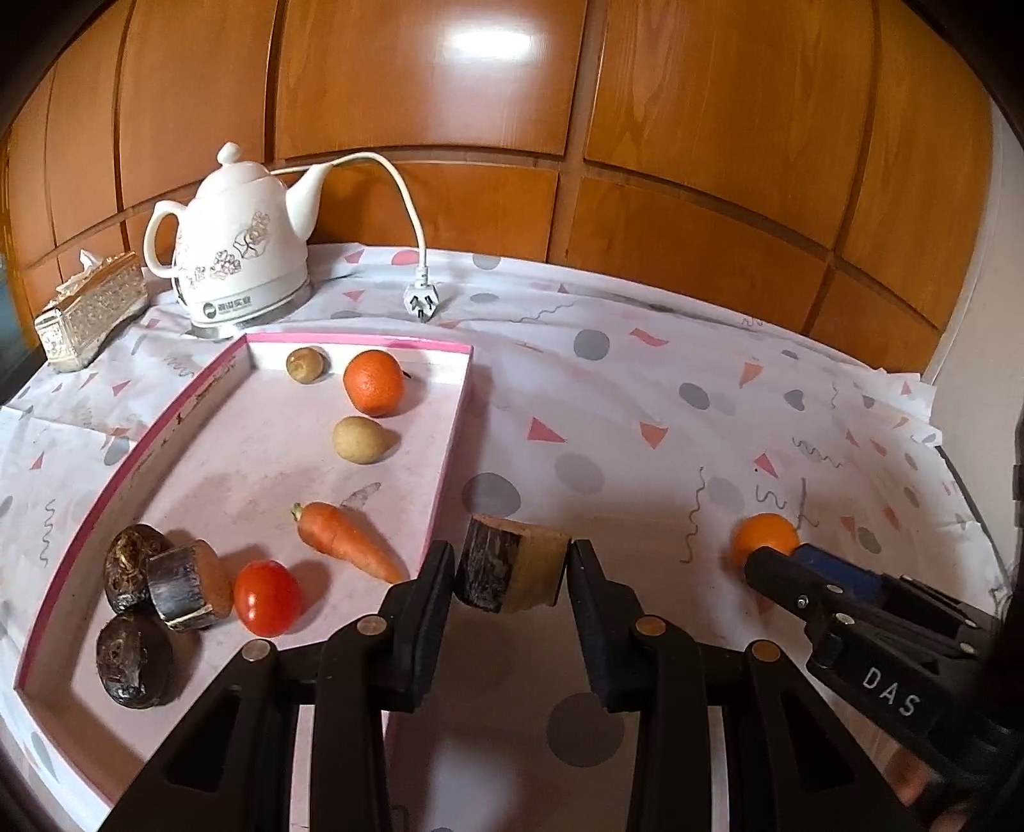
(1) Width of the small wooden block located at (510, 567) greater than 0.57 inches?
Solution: Yes
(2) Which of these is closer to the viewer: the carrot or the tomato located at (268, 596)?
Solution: tomato
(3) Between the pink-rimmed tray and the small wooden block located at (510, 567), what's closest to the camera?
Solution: small wooden block
